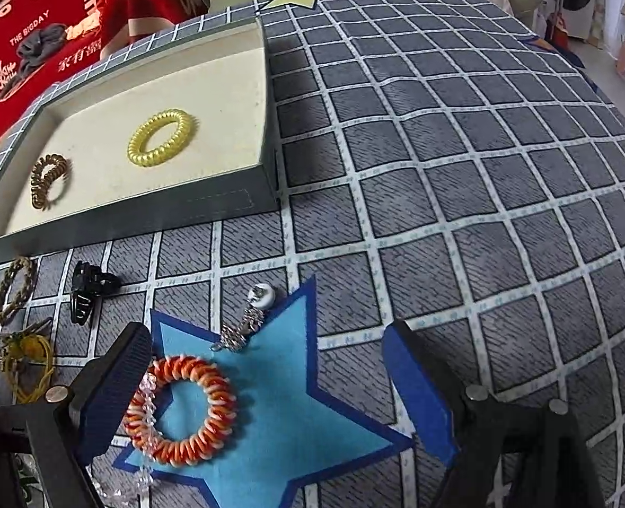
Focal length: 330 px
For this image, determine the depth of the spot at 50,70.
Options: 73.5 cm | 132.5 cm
73.5 cm

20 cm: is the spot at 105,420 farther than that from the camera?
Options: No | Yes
No

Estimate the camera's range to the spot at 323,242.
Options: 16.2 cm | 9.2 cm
16.2 cm

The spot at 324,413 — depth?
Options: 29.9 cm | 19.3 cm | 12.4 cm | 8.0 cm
12.4 cm

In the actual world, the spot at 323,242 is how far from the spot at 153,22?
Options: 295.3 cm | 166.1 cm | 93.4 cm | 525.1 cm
93.4 cm

